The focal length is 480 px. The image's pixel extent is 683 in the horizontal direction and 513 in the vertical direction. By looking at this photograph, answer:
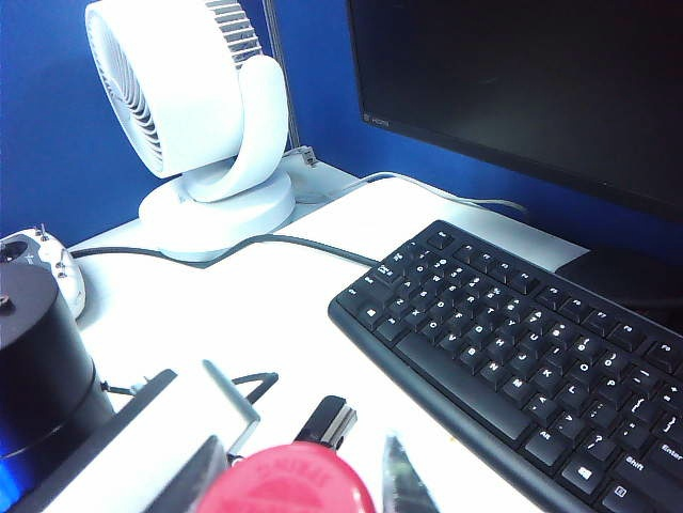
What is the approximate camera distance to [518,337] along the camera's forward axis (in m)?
0.357

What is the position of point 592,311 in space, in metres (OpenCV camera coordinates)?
(0.181, 0.042, 0.360)

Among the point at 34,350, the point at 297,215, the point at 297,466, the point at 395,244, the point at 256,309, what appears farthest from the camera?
the point at 297,215

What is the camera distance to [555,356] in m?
0.339

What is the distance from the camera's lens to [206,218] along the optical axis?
61.0 centimetres

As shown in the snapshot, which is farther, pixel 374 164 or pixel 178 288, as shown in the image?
pixel 374 164

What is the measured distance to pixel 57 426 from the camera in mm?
173

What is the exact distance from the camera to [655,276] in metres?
0.411

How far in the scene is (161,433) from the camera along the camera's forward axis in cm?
11.1

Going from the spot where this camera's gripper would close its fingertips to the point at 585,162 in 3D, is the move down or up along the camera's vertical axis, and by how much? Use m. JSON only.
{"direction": "up", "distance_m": 0.093}

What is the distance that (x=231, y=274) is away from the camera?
507mm

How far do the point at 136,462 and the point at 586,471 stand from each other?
26.5cm

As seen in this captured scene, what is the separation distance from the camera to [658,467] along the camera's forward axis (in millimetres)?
272

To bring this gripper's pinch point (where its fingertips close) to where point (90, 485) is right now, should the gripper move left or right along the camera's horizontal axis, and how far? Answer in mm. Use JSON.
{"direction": "left", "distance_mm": 44}

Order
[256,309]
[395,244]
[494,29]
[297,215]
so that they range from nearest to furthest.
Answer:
[494,29], [256,309], [395,244], [297,215]

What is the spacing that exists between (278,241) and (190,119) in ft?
0.519

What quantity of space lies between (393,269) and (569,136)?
0.189 meters

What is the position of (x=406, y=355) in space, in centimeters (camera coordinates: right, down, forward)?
(4.4, 7.6, 36.8)

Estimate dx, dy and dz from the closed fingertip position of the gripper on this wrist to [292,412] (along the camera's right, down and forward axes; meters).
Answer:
(-0.032, 0.079, 0.265)

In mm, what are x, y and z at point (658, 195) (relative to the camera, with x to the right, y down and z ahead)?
(175, -34, 273)

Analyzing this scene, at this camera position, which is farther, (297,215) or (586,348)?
(297,215)

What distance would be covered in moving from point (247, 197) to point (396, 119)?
288 mm

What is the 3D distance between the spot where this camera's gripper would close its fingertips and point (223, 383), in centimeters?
3.6

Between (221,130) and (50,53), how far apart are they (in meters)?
0.255

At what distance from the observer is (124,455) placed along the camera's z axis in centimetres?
10.6
